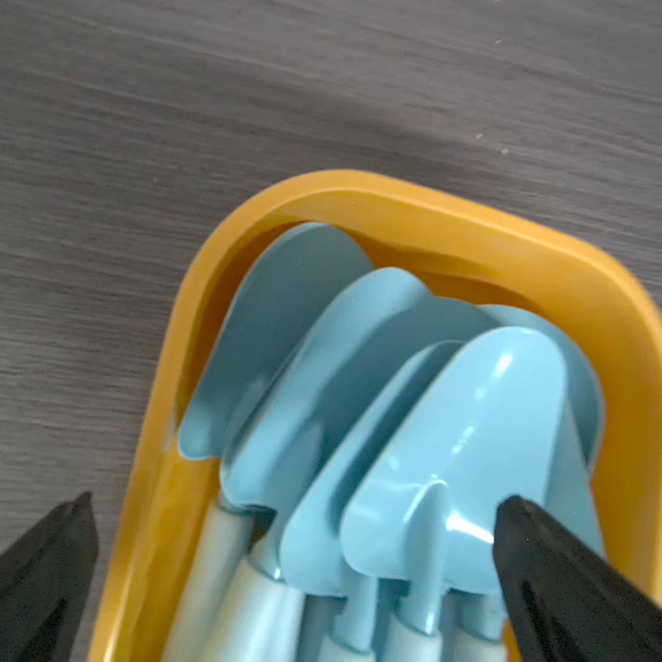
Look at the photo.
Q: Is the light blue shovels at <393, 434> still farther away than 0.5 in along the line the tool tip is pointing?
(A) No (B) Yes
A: B
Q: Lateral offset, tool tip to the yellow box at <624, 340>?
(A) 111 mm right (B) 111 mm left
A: A
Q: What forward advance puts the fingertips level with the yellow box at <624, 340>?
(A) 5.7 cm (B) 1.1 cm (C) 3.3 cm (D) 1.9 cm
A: A
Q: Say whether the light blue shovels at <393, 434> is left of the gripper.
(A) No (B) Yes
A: A
